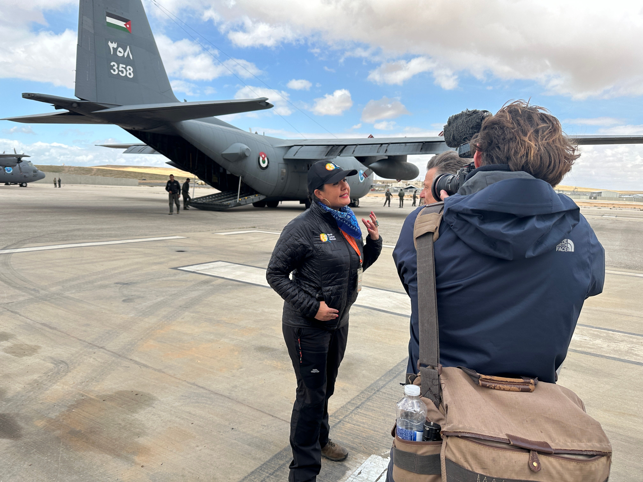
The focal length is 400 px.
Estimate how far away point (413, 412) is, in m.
1.320
